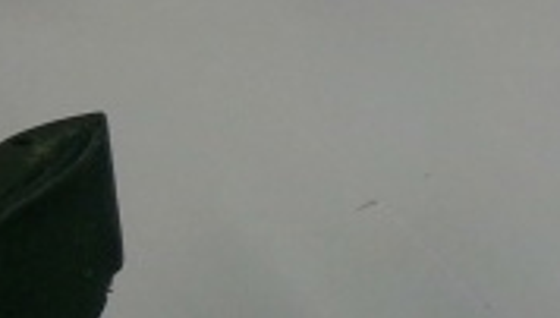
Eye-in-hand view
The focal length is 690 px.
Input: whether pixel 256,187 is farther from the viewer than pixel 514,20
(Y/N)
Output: N
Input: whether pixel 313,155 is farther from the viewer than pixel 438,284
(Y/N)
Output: Y
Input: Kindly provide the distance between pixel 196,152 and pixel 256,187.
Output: 23 mm
